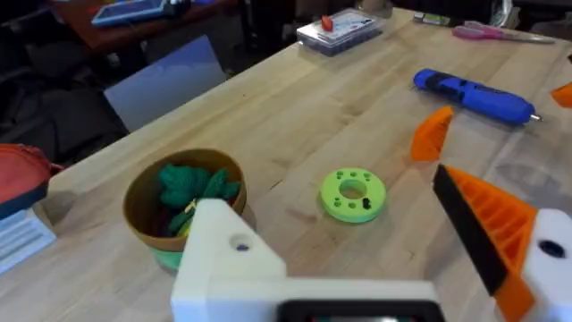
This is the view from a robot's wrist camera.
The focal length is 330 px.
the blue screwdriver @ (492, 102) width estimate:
4.5 cm
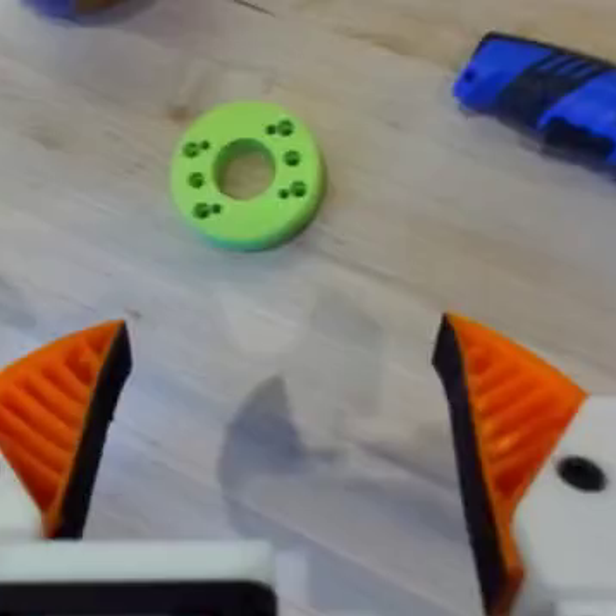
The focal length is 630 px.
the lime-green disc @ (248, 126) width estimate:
8.9 cm
